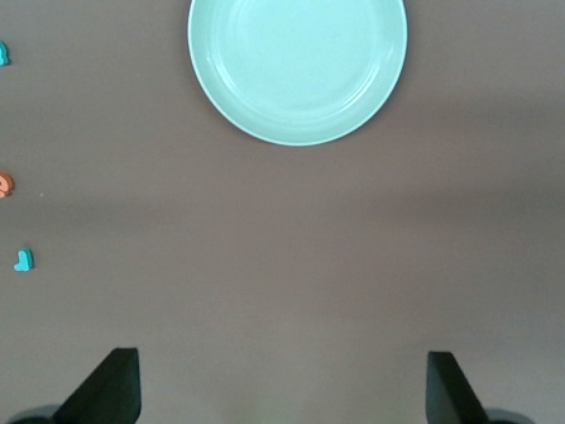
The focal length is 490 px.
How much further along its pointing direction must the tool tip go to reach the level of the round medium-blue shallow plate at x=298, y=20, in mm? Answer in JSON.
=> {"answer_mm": 316}
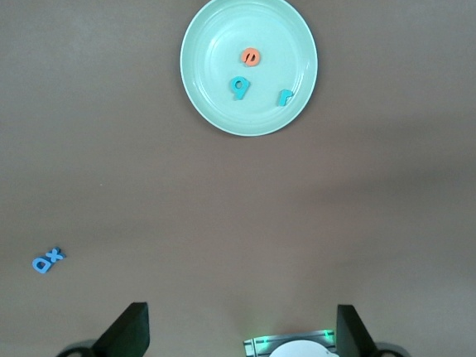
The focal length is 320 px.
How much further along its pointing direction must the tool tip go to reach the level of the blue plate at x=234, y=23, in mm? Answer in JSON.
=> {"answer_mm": 327}
